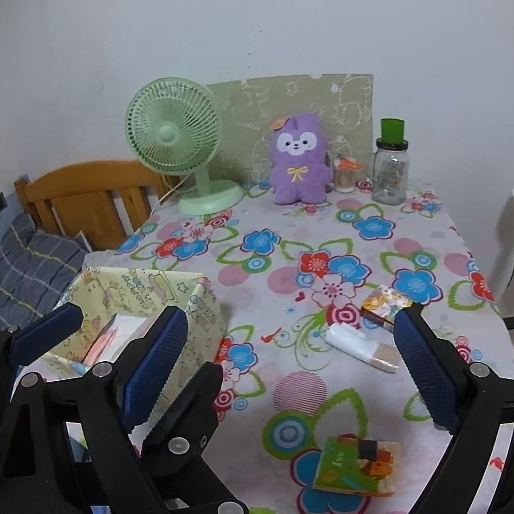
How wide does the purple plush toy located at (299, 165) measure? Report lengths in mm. 133 mm
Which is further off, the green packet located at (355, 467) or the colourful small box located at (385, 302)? the colourful small box
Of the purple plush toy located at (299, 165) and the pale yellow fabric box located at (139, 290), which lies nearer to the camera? the pale yellow fabric box
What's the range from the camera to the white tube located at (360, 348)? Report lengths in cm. 30.3 cm
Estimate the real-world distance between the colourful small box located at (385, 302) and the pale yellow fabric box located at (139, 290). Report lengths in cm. 32.1 cm
